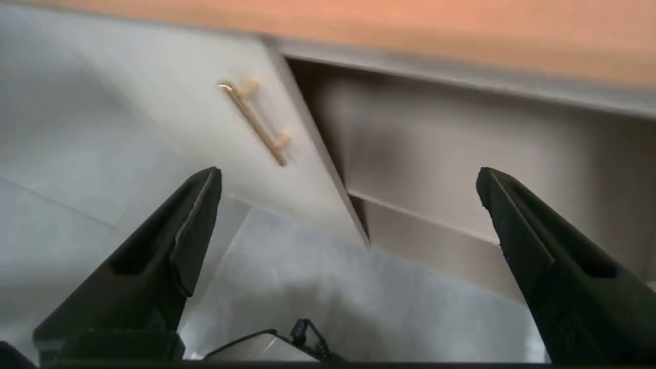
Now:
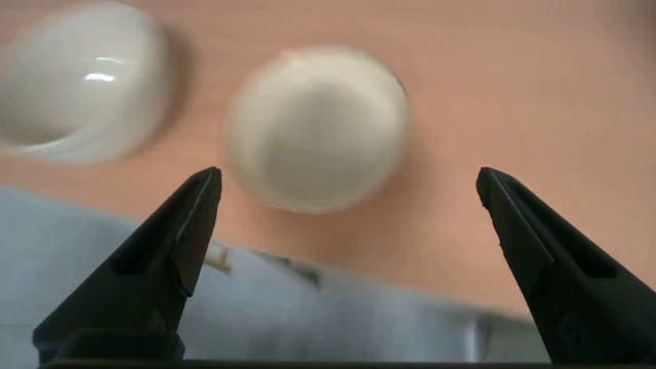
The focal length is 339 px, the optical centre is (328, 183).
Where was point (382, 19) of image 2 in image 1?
out of view
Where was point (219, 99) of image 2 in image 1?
out of view
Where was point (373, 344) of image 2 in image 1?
[419, 316]
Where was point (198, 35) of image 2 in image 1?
out of view
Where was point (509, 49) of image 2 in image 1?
out of view
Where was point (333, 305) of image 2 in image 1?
[380, 268]
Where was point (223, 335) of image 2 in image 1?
[262, 280]
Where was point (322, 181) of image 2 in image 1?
out of view
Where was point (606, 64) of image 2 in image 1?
out of view
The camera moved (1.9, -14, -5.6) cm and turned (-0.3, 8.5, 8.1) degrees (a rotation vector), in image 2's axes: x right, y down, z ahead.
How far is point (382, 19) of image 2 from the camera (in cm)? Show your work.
Match in image 1: out of view, so can't triangulate
Estimated depth ≈ 32.1 cm
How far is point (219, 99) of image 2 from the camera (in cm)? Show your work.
Match in image 1: out of view, so can't triangulate
Estimated depth ≈ 30.0 cm
